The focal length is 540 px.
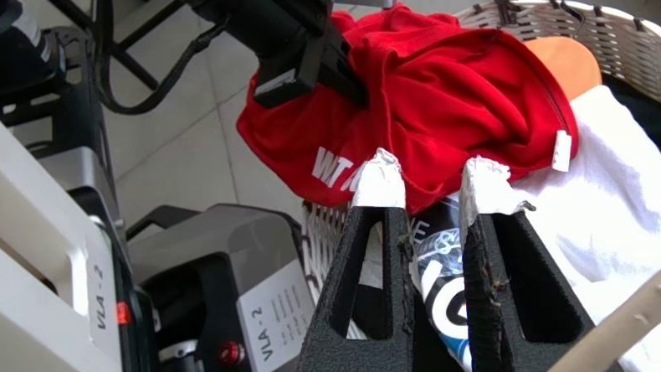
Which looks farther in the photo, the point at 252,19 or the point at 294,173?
the point at 294,173

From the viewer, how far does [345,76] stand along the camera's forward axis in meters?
0.397

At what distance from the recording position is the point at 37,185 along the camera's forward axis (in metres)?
0.422

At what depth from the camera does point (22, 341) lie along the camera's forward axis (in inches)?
13.58

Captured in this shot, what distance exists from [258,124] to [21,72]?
37.7 centimetres

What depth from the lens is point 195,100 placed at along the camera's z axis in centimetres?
134.2

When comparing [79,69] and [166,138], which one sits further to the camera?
[166,138]

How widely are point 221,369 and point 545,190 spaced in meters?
0.420

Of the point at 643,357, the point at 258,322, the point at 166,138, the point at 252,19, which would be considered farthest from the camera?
the point at 166,138

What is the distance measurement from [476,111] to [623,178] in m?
0.109

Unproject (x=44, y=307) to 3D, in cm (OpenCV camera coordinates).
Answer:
(-18.4, 7.9, 37.0)

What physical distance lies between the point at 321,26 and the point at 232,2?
60 mm

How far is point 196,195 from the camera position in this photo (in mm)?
1193

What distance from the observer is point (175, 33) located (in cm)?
152.4

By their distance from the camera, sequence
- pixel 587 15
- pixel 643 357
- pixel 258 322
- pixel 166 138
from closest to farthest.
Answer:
pixel 643 357 < pixel 587 15 < pixel 258 322 < pixel 166 138

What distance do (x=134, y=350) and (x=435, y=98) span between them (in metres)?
0.338

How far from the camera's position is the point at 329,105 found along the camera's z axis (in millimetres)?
431

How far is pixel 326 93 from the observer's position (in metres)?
0.427

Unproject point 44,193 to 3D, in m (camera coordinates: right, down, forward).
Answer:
(-0.213, 0.006, 0.430)

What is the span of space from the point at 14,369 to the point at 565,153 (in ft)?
1.277

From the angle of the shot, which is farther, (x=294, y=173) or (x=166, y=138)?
(x=166, y=138)

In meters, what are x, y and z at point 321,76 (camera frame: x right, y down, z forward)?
(-0.005, -0.078, 0.392)

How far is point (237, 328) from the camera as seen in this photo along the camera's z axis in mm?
626
